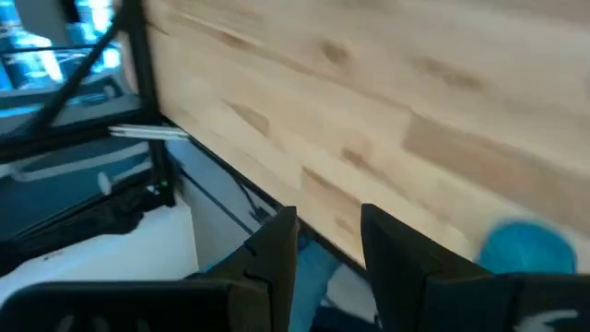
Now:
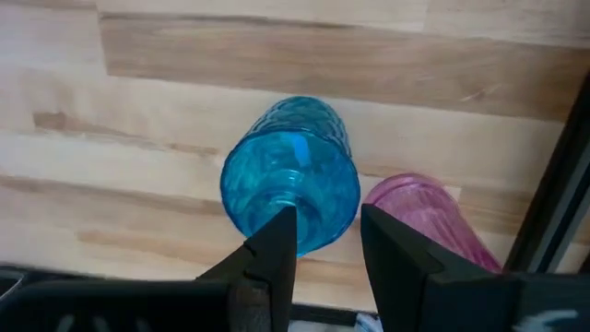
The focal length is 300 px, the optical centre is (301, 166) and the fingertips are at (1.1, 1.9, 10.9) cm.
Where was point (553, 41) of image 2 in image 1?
out of view
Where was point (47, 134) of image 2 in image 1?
[346, 163]
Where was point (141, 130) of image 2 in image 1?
[404, 185]
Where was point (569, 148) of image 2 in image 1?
out of view
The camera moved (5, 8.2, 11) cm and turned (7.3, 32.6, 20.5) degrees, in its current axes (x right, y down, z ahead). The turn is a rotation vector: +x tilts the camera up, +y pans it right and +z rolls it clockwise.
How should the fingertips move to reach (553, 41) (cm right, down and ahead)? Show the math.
Same point in image 1: out of view, so can't triangulate
Depth by eye ≈ 17.5 cm
Right of the camera ≈ 14.9 cm
Down from the camera ≈ -7.4 cm
Offset = (right, down, depth) - fingertips = (14.9, -7.4, 17.5) - (1.1, 1.9, 10.9) = (13.8, -9.3, 6.6) cm
Between the fingers? no
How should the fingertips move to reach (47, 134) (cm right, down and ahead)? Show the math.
Same point in image 1: (346, 163)
Lens distortion: small
Corrected for the turn = (346, 163) rotated by (-7.3, -32.6, -20.5) degrees = (174, 219)
Parallax in x = 174 - 47 = 127 px
Pixels from centre = 174 - 301 = -127 px
Depth = (focal length · move right - pixels from centre · move ahead) / parallax = (300 · 5 - (-127) · 11) / 127 = (1500 - (-1397)) / 127 = 2897 / 127 = 22.8 cm
Right of the camera ≈ -19.6 cm
Down from the camera ≈ -2.5 cm
Offset = (right, down, depth) - fingertips = (-19.6, -2.5, 22.8) - (1.1, 1.9, 10.9) = (-20.7, -4.4, 11.9) cm
Between the fingers? no
